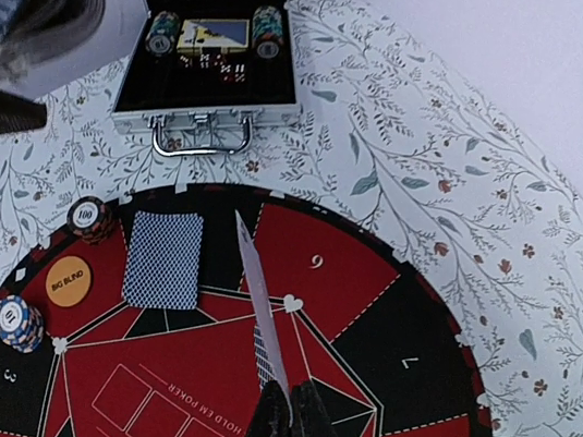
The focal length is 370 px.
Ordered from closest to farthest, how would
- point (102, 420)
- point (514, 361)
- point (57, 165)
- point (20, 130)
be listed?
point (20, 130) < point (102, 420) < point (514, 361) < point (57, 165)

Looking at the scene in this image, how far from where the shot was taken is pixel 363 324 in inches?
11.69

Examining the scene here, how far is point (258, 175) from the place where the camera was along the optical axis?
36.4 cm

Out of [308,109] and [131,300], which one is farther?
[308,109]

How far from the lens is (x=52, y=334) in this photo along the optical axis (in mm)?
271

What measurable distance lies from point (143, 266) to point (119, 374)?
9.6 centimetres

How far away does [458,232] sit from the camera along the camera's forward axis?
0.344 m

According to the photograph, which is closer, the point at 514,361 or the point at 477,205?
the point at 514,361

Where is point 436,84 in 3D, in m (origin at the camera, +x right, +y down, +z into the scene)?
(0.195, -0.178, 0.448)

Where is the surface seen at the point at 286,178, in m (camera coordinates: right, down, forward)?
(-0.005, -0.040, 0.364)

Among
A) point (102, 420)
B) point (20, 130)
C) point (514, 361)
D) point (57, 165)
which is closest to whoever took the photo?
point (20, 130)

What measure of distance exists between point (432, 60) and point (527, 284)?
33.4cm

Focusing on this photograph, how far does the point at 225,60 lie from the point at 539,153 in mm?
422

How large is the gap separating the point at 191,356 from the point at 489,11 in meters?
0.502

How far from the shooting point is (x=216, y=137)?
0.380m

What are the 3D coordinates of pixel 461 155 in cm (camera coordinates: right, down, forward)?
(19.6, -7.1, 39.3)

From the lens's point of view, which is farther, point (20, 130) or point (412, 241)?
point (412, 241)

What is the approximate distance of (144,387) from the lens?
26.0 cm

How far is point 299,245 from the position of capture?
32.7 cm

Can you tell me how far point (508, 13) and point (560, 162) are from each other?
7.83 inches

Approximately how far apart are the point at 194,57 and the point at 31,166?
242 mm

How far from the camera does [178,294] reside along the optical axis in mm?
297

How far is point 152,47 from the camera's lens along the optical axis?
41.7cm
